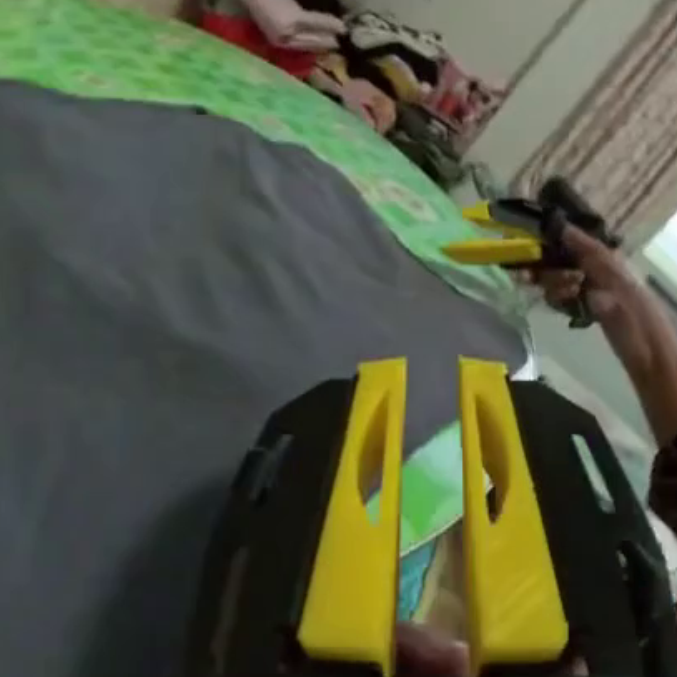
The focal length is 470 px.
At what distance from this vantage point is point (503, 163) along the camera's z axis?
2.210 m

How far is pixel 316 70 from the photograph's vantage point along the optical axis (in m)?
1.842

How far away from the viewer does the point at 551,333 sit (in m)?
2.406

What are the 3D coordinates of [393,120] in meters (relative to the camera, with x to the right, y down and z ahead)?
(0.217, -0.966, 1.947)

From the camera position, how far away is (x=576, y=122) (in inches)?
74.04

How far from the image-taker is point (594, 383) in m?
2.420

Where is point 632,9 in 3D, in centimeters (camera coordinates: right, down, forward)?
(135.1, -166.4, 166.2)

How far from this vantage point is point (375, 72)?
189.2 centimetres

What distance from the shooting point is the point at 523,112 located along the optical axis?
2.085 metres

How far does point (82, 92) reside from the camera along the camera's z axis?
445mm

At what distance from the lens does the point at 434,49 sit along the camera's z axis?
1.857 metres

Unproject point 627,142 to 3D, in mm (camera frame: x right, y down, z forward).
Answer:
(1278, -927, 1760)
